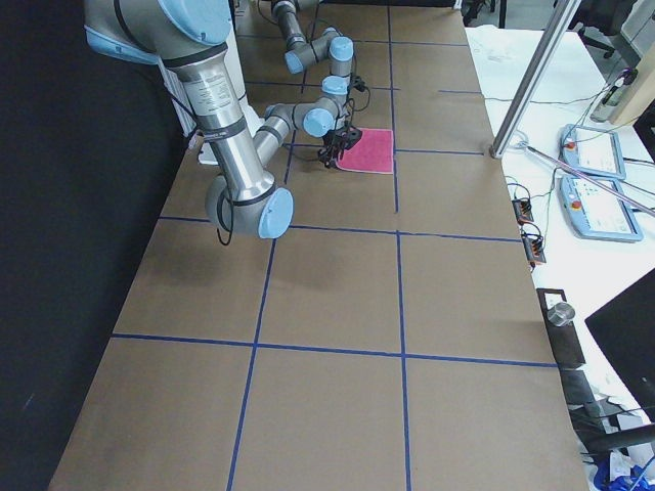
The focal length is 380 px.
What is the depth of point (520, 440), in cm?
88.8
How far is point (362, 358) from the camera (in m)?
1.001
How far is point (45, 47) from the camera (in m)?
0.807
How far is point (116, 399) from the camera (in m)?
0.940
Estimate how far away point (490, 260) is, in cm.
117.7
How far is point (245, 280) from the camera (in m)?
1.134
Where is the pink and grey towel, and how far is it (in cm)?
(373, 151), 144.8 cm
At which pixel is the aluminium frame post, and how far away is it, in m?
(516, 112), 1.263 m
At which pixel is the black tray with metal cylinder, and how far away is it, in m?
(565, 340), 1.067 m
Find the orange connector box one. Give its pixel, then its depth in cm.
(523, 209), 137.1 cm
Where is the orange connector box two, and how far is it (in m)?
(532, 242), 1.292 m
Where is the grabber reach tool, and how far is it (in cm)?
(518, 140), 163.1 cm
